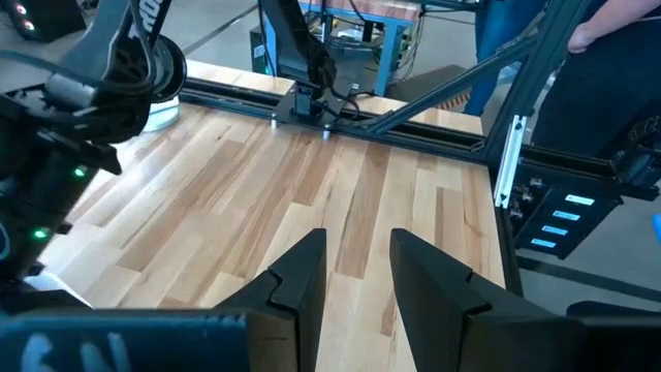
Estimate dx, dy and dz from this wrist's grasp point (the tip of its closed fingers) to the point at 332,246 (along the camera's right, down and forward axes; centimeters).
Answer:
(-1.1, 6.1, 35.7)

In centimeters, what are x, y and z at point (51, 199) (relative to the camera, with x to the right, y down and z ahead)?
(-22.9, 0.9, 26.9)

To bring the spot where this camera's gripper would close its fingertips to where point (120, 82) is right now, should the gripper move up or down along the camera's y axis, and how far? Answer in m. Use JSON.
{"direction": "up", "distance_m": 0.111}

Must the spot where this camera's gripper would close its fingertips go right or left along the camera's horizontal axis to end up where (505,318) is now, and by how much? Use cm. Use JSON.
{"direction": "right", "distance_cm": 1.8}

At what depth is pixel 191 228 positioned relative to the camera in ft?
1.534

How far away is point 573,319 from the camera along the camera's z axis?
37 mm

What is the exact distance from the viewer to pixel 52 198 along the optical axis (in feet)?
0.883

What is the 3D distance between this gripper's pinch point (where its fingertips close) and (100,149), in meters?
0.290

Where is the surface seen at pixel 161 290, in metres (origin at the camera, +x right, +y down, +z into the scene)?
(-0.205, 0.122, 0.397)

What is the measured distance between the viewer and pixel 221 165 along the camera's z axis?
0.571m

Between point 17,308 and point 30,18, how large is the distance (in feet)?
11.780

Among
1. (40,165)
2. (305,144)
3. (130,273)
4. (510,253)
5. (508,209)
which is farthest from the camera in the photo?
(305,144)

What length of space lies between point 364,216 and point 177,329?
484 mm

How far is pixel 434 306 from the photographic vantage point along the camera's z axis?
7.2cm

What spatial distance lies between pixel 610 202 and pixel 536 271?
83.8 centimetres

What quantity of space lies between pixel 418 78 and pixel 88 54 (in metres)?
2.221

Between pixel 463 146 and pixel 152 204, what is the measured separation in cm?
55.1

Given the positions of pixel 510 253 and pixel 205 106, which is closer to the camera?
pixel 510 253

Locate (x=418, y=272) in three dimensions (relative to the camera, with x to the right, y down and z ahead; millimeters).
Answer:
(20, 20, 80)

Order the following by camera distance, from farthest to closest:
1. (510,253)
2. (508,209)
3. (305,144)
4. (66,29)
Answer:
(66,29) > (305,144) > (508,209) > (510,253)

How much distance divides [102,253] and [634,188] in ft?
2.763

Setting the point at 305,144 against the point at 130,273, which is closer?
the point at 130,273

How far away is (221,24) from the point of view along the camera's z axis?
3236 millimetres

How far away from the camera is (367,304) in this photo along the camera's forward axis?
0.406 m

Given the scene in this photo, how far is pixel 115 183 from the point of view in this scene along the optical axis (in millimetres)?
519

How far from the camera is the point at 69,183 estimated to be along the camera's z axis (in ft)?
0.905

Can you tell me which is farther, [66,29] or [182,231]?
[66,29]
